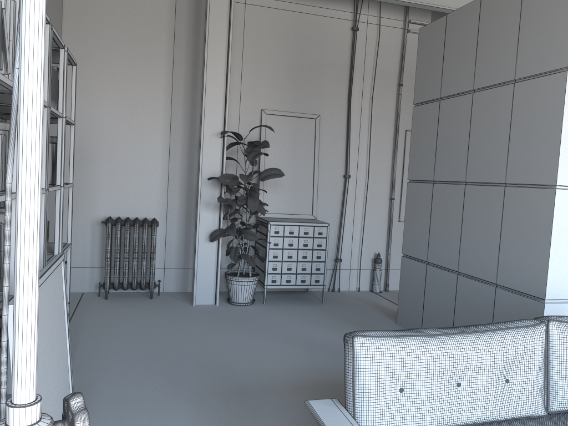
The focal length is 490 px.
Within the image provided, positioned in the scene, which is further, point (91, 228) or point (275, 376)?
point (91, 228)

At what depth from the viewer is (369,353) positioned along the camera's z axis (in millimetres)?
2066

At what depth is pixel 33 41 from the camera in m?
0.43

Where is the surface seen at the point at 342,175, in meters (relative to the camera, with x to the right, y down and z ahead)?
(0.82, -0.52, 6.90)

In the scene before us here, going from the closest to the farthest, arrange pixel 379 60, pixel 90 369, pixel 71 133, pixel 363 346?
pixel 363 346 → pixel 71 133 → pixel 90 369 → pixel 379 60

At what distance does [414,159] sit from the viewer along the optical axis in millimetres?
5292

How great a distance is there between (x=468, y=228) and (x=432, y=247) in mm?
577

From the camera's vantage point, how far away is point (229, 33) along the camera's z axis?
5.63 metres

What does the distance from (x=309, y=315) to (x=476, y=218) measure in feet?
7.39

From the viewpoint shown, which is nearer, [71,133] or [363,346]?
[363,346]

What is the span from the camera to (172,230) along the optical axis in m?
6.32

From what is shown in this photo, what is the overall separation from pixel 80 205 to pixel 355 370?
16.0 ft

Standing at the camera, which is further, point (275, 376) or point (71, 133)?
point (275, 376)

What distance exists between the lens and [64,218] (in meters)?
5.95

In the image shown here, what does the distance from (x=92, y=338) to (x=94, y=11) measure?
3.84 m

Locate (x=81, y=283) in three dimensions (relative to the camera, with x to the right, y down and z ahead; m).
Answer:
(-2.50, 0.87, 6.07)

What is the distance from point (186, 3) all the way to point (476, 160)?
4.06 metres

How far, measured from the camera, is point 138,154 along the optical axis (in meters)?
6.13

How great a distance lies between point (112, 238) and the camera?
20.1 feet

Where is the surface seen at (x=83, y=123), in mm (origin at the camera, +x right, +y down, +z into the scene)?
(-2414, -1072, 5922)

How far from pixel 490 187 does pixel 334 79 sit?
128 inches

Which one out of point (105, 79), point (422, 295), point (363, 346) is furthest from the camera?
point (105, 79)

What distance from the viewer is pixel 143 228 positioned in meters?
5.90
